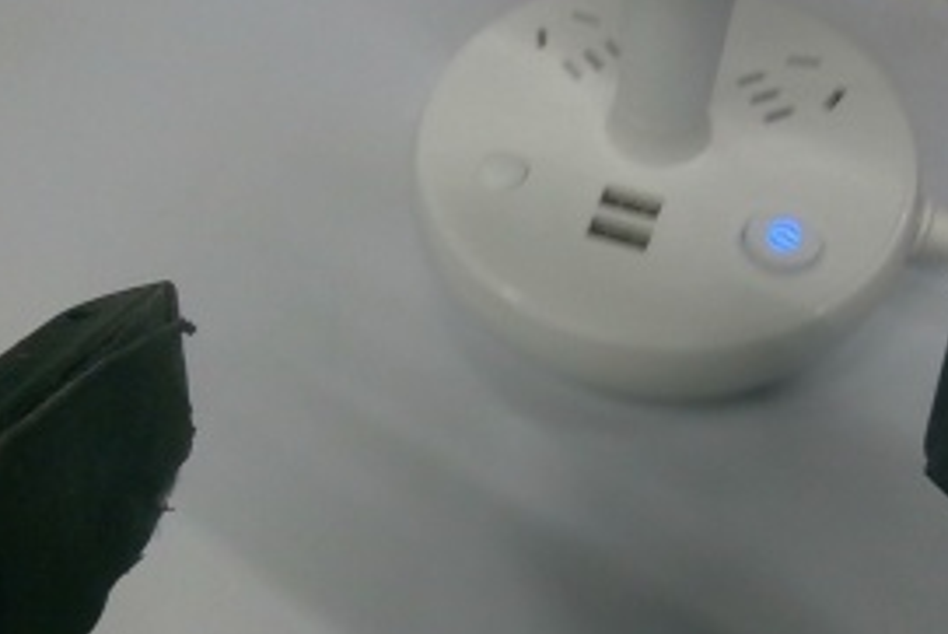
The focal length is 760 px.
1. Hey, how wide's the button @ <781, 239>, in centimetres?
1.6 centimetres
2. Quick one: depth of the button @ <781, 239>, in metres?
0.160 metres
